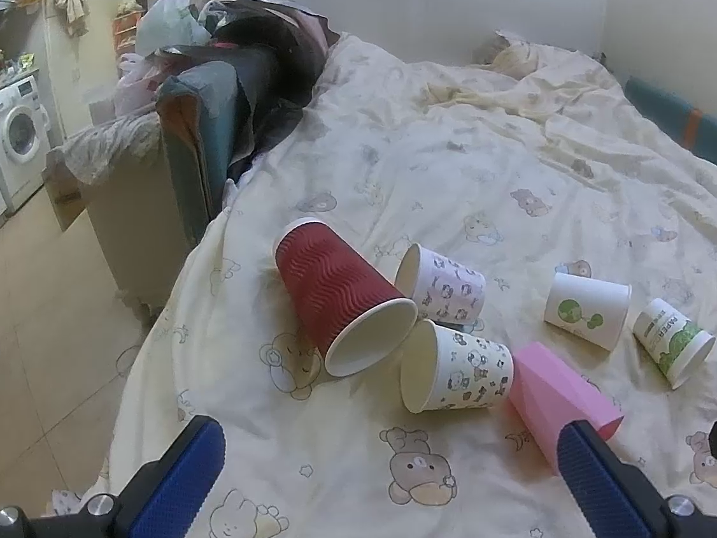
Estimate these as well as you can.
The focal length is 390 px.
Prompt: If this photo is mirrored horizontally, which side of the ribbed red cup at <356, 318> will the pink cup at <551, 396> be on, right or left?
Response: left

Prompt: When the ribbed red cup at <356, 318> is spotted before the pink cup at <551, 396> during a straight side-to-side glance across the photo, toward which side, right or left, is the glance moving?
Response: right

